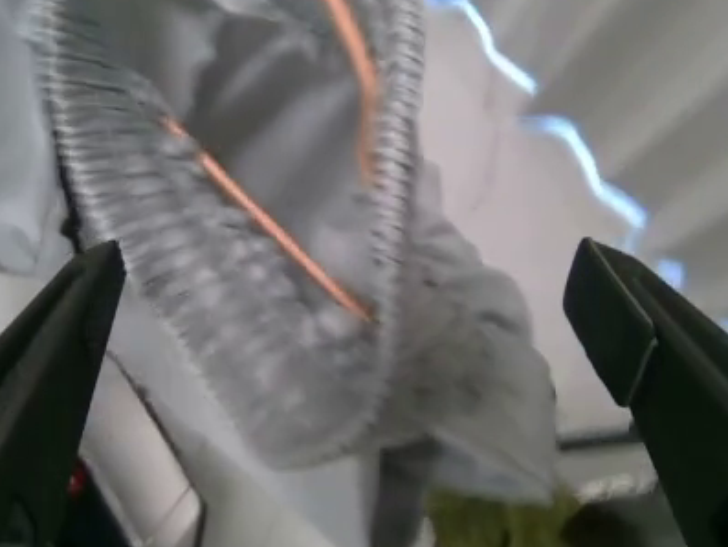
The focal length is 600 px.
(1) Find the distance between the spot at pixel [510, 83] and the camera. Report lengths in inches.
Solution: about 57.0 in
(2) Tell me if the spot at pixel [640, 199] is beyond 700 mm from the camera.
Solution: yes
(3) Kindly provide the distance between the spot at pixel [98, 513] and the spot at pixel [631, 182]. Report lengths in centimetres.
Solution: about 121.7 cm
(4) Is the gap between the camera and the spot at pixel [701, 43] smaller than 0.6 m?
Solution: no
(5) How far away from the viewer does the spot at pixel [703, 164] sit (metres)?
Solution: about 1.189 m
